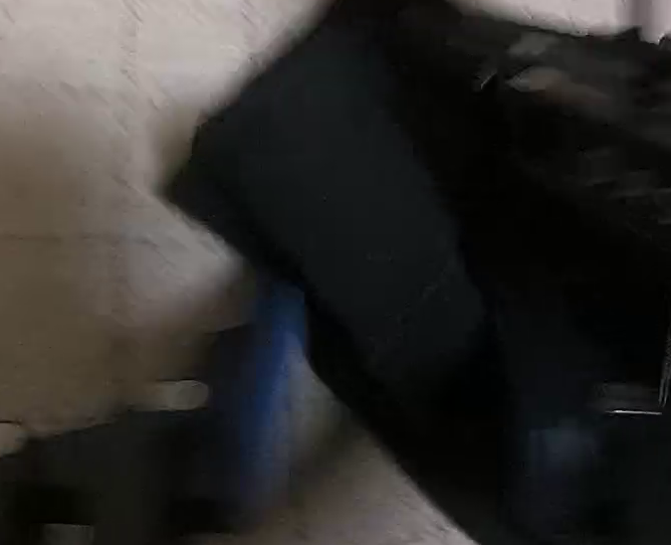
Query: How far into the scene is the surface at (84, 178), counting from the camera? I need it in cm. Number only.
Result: 12.4
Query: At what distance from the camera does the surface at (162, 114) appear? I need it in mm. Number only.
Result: 140
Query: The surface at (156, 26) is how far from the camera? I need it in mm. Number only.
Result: 147
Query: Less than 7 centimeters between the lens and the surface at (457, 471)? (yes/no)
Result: No.
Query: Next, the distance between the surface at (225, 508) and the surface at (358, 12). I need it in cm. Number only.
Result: 13.3
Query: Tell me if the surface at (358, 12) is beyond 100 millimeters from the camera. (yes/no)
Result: Yes.
